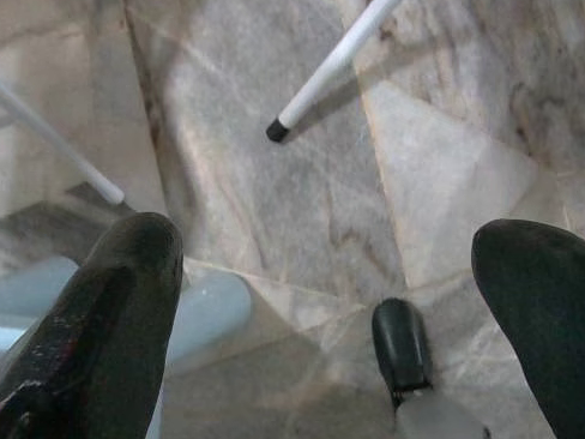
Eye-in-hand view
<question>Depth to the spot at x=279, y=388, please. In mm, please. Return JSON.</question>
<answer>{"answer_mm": 691}</answer>
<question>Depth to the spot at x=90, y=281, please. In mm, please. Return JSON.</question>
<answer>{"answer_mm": 71}</answer>
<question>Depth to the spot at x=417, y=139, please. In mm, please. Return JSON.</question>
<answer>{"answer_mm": 661}</answer>
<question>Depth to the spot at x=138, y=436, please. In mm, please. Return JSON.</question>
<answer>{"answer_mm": 77}</answer>
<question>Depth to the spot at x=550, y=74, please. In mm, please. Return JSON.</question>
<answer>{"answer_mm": 639}</answer>
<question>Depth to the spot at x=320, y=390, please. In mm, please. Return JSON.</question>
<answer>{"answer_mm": 683}</answer>
